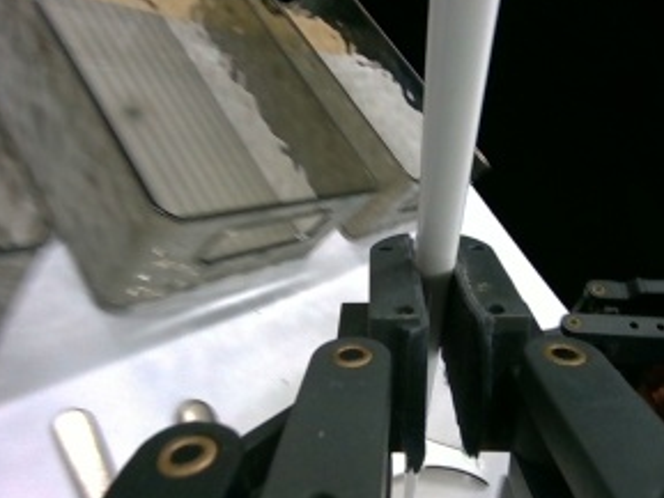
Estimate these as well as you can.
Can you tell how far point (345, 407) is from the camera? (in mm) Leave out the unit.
61
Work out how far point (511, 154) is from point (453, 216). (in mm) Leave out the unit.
1158
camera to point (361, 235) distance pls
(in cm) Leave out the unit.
39.5
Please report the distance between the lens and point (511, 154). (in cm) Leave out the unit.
114.7
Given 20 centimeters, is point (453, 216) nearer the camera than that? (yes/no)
Yes.
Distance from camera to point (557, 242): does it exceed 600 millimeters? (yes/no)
Yes.
